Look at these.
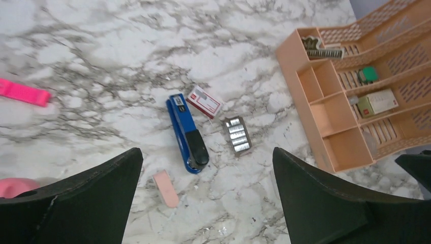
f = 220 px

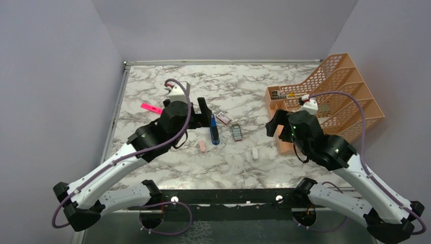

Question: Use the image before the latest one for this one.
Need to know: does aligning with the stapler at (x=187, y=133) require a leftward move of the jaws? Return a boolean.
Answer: true

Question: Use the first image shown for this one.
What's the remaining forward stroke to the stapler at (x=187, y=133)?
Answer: approx. 151 millimetres

